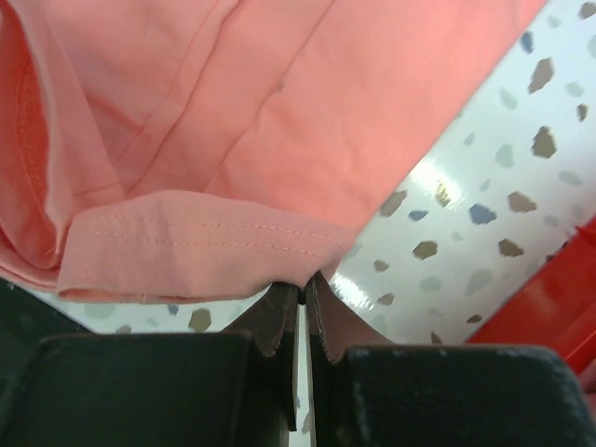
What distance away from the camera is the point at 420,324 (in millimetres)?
251

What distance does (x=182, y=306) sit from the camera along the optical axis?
0.790 feet

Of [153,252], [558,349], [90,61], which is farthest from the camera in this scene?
[90,61]

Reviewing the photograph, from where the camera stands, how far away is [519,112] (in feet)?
0.723

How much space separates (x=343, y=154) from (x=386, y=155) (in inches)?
1.04

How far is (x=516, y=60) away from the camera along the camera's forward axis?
8.41 inches

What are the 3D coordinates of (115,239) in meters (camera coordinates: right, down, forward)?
(-0.061, 0.003, 0.118)

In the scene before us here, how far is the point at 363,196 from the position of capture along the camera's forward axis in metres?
0.228

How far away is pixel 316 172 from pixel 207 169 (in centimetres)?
6.6

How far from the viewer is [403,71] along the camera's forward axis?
8.36 inches

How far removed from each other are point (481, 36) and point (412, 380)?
0.775 ft

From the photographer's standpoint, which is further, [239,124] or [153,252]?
[239,124]

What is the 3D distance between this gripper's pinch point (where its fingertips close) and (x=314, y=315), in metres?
0.057

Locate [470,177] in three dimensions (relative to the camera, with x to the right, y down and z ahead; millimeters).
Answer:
(104, -33, 229)

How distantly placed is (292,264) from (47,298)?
0.201 metres

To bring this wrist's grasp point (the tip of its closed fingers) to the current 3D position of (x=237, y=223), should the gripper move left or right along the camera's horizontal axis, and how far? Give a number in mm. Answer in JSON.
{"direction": "left", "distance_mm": 21}

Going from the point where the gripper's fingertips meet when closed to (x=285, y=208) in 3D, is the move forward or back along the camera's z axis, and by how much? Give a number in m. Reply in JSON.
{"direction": "forward", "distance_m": 0.079}

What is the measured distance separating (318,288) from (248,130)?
134mm

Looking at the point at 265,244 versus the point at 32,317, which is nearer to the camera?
the point at 265,244

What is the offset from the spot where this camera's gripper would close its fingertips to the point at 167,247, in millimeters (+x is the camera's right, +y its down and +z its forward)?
(-43, -12, -31)

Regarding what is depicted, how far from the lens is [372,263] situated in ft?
0.785

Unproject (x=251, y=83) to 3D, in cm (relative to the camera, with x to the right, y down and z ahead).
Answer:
(-3.1, -8.4, 21.0)

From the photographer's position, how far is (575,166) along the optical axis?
23.0 centimetres

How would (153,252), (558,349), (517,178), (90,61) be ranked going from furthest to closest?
(517,178), (90,61), (558,349), (153,252)

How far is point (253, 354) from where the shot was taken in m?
0.040

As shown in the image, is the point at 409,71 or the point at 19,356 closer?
the point at 409,71

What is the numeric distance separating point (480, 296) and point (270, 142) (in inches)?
6.83
